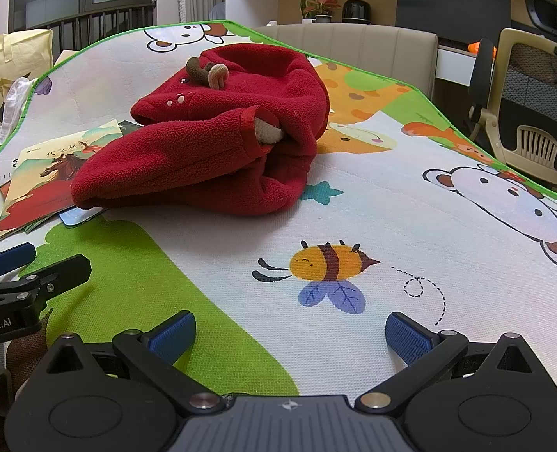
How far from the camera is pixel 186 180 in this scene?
0.637 ft

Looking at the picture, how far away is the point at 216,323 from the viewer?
0.150 meters

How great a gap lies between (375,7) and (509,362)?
2.161 meters

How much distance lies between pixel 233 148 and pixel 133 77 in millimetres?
513

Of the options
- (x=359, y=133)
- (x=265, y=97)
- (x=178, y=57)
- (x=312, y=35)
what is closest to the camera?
(x=265, y=97)

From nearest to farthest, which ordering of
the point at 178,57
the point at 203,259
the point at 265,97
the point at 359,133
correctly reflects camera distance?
the point at 203,259
the point at 265,97
the point at 359,133
the point at 178,57

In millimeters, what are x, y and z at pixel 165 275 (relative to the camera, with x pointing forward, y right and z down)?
(180, -74, 32)

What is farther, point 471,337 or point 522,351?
point 471,337

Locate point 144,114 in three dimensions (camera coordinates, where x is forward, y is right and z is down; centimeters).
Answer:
(27.8, -14.5, -12.3)

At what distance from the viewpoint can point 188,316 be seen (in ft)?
0.404

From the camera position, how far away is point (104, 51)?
482mm

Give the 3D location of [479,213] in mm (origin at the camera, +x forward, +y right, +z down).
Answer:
(243, 202, -17)

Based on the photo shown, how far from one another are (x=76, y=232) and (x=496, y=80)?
1133 mm

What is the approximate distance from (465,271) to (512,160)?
915mm

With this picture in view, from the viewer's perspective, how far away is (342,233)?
0.216m

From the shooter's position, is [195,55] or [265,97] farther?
[195,55]

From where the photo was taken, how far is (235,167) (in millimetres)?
195

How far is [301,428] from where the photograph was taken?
0.148 ft

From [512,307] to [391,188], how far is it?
0.559 feet

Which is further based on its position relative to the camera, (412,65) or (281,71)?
(412,65)

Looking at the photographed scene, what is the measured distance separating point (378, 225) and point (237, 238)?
0.112 m

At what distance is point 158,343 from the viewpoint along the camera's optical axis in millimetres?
92

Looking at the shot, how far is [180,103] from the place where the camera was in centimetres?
26.1
